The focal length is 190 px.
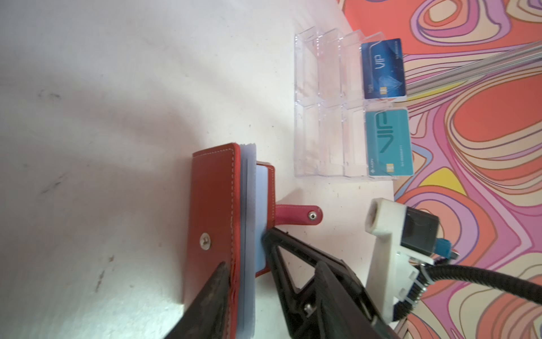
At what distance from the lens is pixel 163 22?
145 mm

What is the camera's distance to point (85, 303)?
101 millimetres

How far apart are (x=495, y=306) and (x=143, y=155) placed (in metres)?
0.83

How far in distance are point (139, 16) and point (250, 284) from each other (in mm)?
184

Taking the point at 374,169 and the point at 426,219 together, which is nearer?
the point at 426,219

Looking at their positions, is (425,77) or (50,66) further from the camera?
(425,77)

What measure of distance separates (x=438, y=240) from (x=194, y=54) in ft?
0.80

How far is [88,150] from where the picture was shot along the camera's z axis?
10.8cm

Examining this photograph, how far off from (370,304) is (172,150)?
0.605 ft

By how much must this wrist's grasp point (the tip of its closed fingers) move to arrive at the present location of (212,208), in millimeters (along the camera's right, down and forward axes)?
(-38, -26, 27)

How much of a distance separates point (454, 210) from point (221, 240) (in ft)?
2.47

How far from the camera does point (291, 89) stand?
263 mm

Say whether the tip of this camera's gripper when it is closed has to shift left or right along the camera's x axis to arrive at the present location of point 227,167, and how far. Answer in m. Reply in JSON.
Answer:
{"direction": "left", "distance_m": 0.028}

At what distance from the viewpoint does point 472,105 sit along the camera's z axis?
600mm

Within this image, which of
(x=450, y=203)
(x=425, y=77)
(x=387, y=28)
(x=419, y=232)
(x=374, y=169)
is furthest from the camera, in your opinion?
(x=425, y=77)

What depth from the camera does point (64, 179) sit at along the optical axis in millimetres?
100

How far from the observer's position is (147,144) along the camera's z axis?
129 millimetres

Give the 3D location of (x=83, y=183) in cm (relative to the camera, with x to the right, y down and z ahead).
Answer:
(-10.5, 0.9, 10.5)

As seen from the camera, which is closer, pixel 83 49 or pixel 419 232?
pixel 83 49

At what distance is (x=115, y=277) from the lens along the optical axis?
111 millimetres

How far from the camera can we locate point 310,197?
0.27 meters

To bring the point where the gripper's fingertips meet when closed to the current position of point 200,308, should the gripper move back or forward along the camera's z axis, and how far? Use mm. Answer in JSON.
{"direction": "back", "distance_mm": 29}

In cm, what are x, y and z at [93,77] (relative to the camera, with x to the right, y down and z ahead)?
(-10.6, -5.0, 11.2)

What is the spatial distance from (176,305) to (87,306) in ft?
0.16

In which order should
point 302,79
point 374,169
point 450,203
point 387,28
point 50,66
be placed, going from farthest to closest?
1. point 450,203
2. point 387,28
3. point 302,79
4. point 374,169
5. point 50,66

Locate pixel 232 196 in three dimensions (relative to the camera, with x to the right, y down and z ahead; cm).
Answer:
(-2.3, 1.6, 11.2)

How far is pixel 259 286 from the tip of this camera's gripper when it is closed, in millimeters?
110
